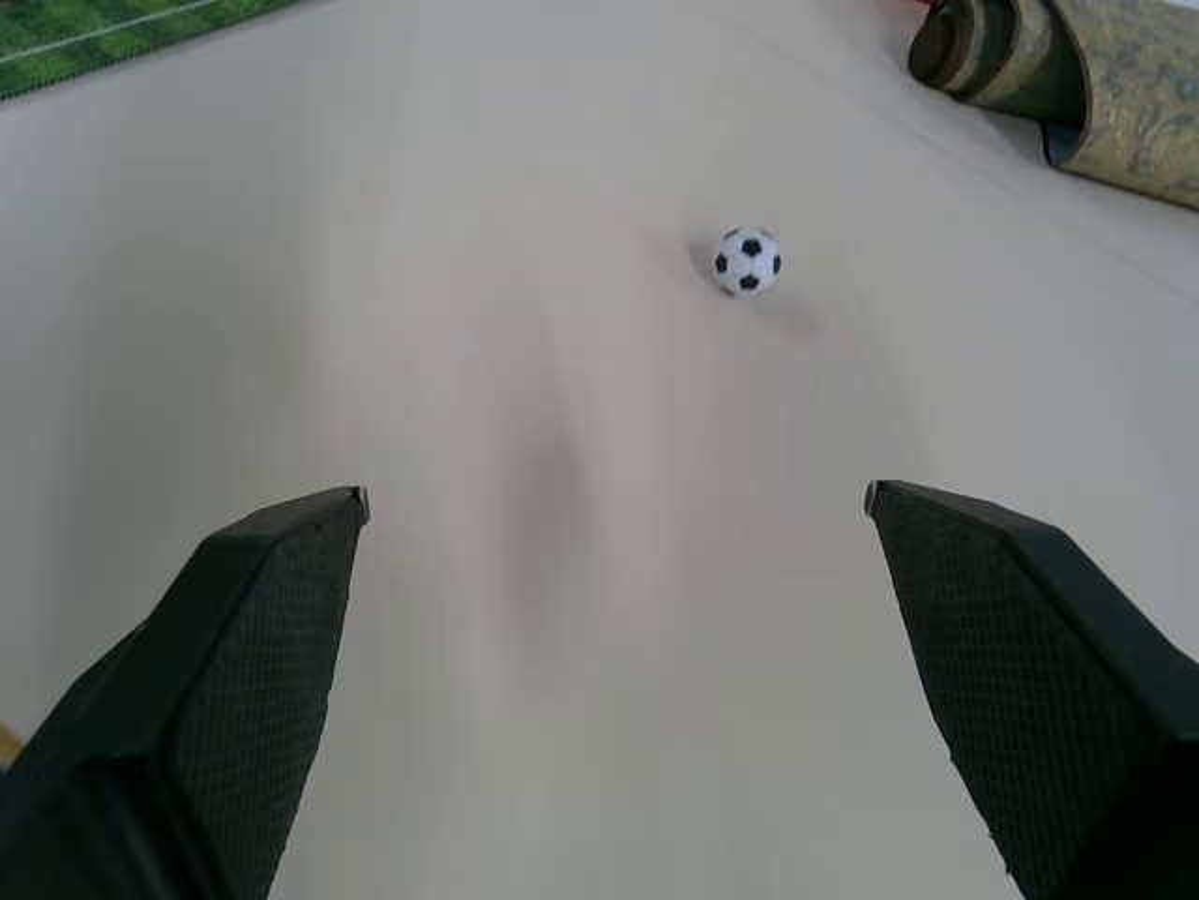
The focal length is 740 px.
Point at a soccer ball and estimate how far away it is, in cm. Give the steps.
Pixel: (746, 261)
Edges: (714, 262), (780, 262)
Size in pixels = 780 - 714 = 66 px
True size ≈ 2.2 cm
Distance from the camera = focal length · true size / size in pixels = 740 · 2.2 / 66 = 24.7 cm
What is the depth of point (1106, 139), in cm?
34.9
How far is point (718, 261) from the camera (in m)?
0.25
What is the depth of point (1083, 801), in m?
0.06
